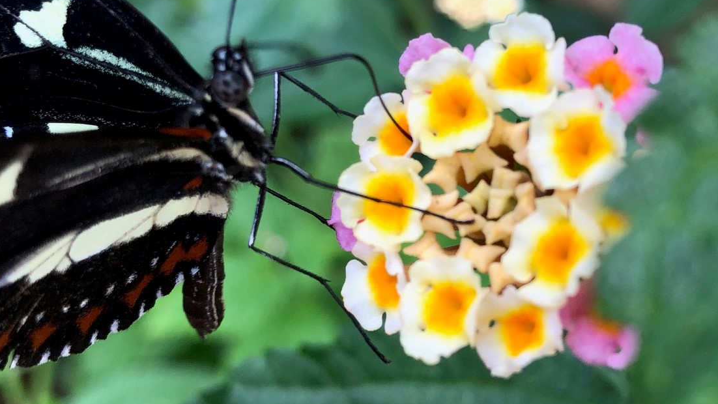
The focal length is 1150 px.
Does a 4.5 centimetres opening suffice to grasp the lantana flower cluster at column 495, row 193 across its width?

Yes

